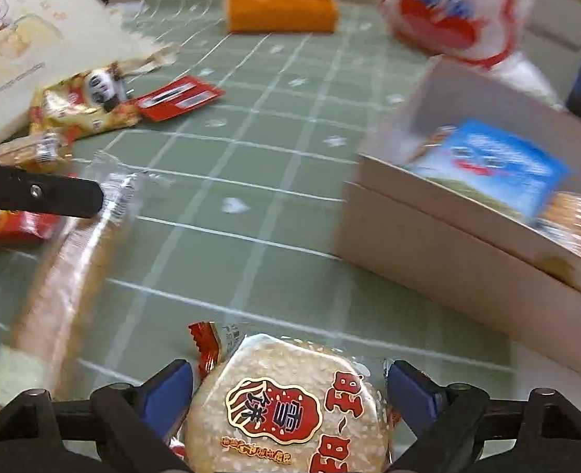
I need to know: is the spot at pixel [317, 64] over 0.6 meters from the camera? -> nope
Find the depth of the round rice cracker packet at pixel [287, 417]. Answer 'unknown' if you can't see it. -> 0.104 meters
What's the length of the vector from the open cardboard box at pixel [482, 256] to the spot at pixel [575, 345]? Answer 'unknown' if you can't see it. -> 0.079 meters
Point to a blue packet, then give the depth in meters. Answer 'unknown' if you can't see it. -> [487, 167], 0.235 meters
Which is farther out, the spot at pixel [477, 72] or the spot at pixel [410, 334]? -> the spot at pixel [477, 72]
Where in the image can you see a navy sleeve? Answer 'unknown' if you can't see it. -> unknown
